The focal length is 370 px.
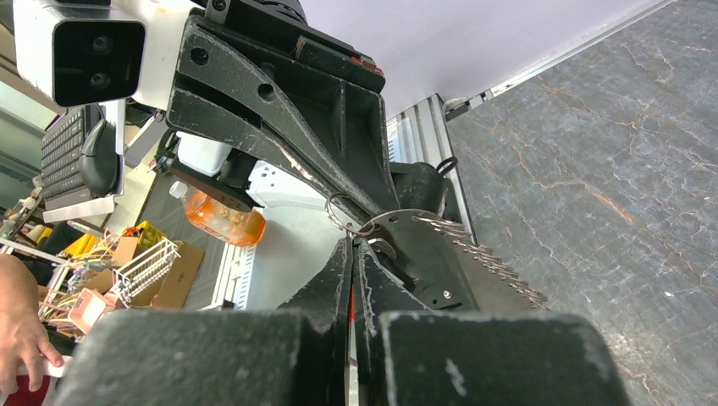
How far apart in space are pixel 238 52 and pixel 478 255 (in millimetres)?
136

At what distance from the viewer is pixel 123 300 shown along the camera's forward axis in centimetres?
234.3

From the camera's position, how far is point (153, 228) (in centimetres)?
286.3

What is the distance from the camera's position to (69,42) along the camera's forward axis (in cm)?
14.7

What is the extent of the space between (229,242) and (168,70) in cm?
64.6

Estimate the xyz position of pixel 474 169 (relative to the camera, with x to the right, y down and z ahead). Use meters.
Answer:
(0.176, -0.052, 0.548)

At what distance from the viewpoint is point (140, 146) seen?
647 mm

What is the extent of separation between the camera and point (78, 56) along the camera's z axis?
0.153 metres

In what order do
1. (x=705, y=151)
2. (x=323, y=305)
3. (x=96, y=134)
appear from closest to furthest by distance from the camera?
(x=323, y=305)
(x=705, y=151)
(x=96, y=134)

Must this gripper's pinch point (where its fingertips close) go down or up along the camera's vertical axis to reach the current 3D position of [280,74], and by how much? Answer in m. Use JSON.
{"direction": "up", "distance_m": 0.081}

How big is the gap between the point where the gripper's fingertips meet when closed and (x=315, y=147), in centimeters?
4.6

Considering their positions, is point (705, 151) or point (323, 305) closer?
point (323, 305)

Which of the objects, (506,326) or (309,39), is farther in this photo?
(309,39)

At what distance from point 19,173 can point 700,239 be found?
5.618 metres

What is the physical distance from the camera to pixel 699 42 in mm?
439

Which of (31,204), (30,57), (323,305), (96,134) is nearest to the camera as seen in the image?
(323,305)

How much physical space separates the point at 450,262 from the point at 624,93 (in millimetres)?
466

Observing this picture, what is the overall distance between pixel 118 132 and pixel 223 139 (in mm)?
371

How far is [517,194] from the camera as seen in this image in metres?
0.484

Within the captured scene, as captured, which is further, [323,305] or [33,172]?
[33,172]

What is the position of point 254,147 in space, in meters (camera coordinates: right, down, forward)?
(-0.050, -0.028, 0.178)

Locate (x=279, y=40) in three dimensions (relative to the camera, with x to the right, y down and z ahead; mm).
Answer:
(-39, -83, 185)

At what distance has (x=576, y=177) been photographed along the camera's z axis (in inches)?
17.63

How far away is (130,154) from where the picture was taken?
641 mm

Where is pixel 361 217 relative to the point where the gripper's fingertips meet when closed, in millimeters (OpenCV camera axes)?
(3, -11, 9)

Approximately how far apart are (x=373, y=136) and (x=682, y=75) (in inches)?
18.20

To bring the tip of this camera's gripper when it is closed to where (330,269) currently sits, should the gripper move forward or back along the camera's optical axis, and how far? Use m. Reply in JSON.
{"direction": "back", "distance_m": 0.044}
